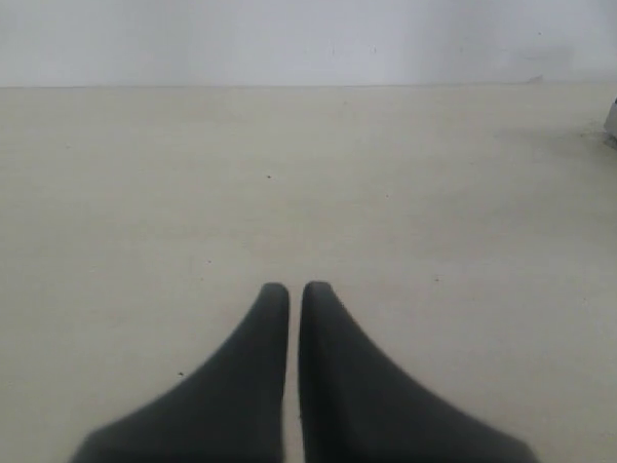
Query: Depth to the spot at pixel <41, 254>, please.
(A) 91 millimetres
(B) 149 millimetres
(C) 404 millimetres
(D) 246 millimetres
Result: C
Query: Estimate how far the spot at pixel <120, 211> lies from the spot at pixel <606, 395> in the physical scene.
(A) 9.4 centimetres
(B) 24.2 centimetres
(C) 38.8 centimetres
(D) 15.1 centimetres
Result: C
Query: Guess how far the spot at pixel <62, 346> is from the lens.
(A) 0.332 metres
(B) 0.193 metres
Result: A
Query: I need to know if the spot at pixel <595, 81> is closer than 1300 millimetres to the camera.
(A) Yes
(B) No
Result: A
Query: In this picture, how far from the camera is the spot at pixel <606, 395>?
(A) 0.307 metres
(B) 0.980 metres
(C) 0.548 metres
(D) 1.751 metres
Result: A
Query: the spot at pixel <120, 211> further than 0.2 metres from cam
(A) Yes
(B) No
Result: A
